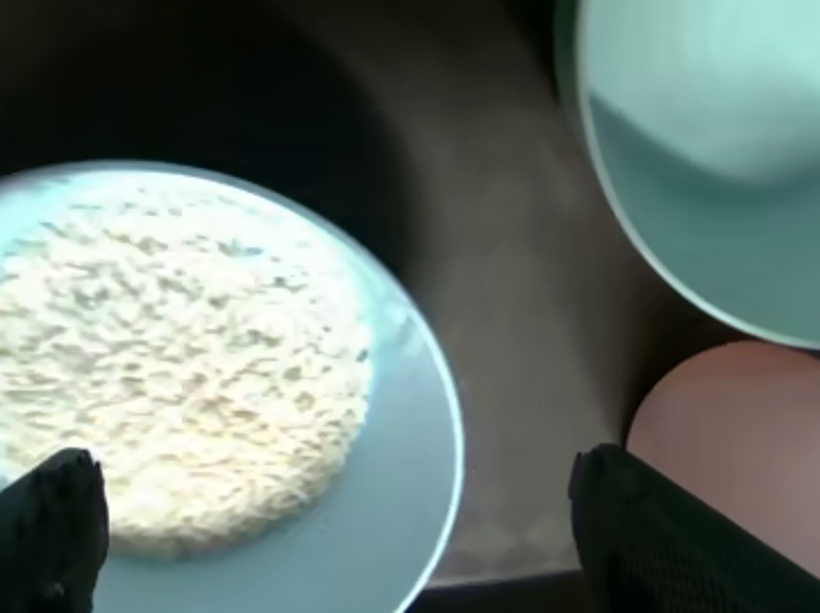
Quick check: fingertips to the rice at (169, 346), along the approach axis, how far?

71mm

Before grasping the rice at (169, 346), does the gripper need to go left? Yes or no?

yes

